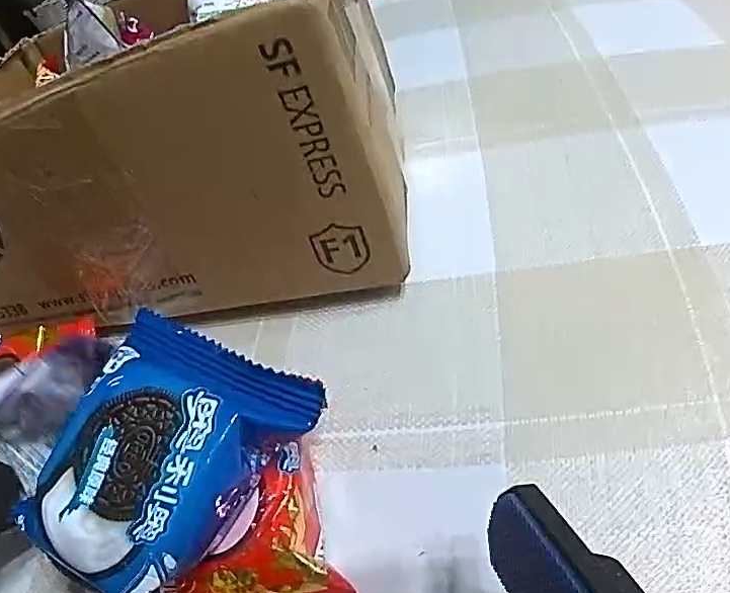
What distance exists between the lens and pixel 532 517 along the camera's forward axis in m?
0.099

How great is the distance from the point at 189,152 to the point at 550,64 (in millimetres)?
210

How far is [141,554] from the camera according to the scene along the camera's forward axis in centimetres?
11.5

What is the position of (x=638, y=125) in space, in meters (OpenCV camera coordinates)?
(0.121, -0.072, 0.245)

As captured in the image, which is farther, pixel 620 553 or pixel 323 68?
pixel 323 68

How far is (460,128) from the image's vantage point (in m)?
0.276

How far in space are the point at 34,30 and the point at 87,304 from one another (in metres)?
1.784

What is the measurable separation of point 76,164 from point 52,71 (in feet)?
0.535

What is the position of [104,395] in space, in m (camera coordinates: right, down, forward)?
(-0.061, 0.024, 0.137)

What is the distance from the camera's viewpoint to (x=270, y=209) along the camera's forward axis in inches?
7.37

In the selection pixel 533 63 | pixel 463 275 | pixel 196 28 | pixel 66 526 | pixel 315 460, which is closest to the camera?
pixel 66 526

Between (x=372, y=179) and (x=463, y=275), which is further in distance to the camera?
(x=463, y=275)

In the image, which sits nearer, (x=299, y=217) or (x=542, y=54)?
(x=299, y=217)

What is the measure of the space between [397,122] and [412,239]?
0.090 metres

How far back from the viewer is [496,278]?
20.4cm

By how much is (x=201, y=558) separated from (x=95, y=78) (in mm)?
132

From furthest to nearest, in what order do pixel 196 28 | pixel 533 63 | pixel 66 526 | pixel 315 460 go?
pixel 533 63, pixel 315 460, pixel 196 28, pixel 66 526

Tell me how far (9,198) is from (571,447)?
0.193 m

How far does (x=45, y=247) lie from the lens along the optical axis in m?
0.201

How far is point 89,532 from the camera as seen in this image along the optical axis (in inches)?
4.54

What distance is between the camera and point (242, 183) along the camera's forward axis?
181 millimetres

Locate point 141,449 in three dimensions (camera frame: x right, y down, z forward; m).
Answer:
(-0.048, 0.034, 0.127)

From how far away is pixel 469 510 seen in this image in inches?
5.88
